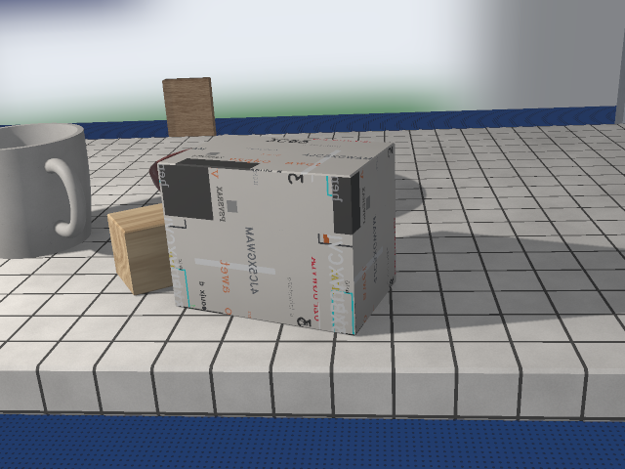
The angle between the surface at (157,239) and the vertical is 0 deg.
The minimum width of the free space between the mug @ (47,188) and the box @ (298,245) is 93mm.
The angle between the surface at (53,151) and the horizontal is 90 deg.
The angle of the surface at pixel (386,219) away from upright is 0 deg.
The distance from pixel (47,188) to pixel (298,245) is 219mm.
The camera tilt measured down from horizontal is 20 deg.
